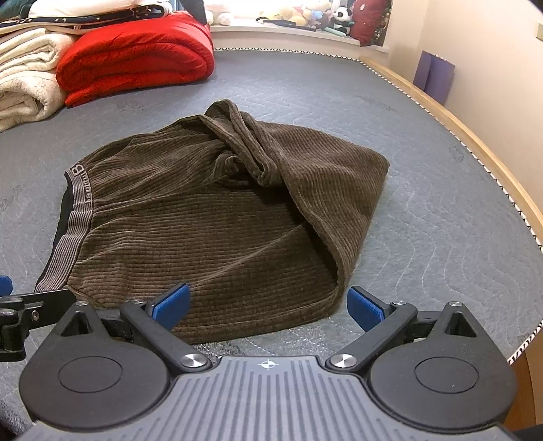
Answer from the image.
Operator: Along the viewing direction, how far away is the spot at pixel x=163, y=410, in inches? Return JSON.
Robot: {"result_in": 1.5}
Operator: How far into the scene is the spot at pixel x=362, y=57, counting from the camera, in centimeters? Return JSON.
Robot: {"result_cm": 109.7}
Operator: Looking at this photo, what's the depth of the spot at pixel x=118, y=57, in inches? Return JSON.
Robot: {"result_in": 21.4}
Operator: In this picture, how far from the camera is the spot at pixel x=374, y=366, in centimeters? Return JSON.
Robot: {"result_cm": 5.3}
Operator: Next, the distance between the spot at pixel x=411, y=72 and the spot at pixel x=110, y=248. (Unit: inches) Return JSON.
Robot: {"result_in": 60.6}
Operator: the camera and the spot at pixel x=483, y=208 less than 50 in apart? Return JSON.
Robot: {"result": true}
